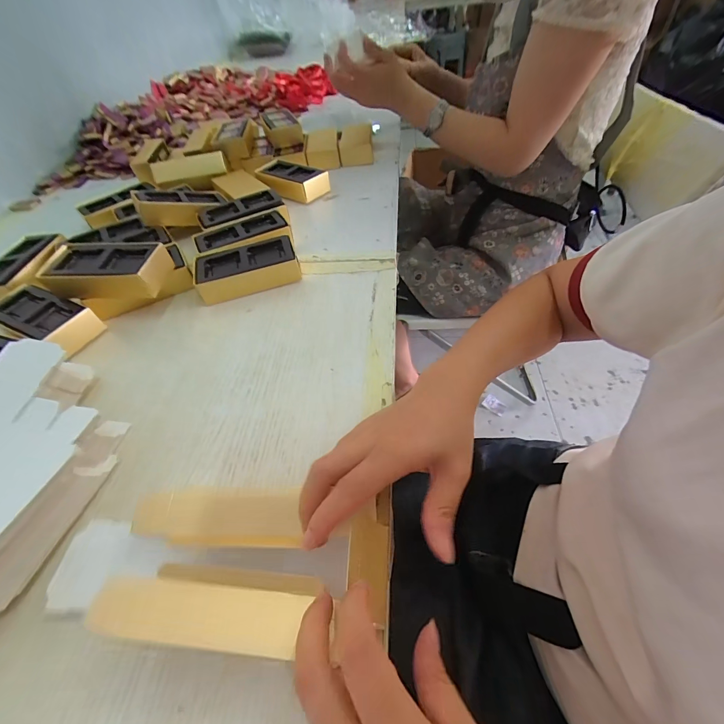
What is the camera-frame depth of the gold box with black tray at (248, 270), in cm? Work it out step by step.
Edges: (194, 283), (297, 258)
Physical size across the line of sight ≈ 12.4 cm
Size in pixels = sqrt((297 - 194)^2 + (283 - 258)^2) = 106 px
Focal length ≈ 340 px
Distance = focal length * physical size / size in pixels = 340 * 12.4 / 106 = 39.8 cm
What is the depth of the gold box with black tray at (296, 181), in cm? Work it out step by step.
Edges: (254, 171), (330, 192)
Physical size across the line of sight ≈ 12.5 cm
Size in pixels = sqrt((330 - 254)^2 + (192 - 171)^2) = 79 px
Distance = focal length * physical size / size in pixels = 340 * 12.5 / 79 = 53.8 cm
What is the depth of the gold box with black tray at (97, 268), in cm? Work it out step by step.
Edges: (37, 272), (172, 272)
Physical size across the line of sight ≈ 14.6 cm
Size in pixels = 172 - 37 = 135 px
Distance = focal length * physical size / size in pixels = 340 * 14.6 / 135 = 36.8 cm
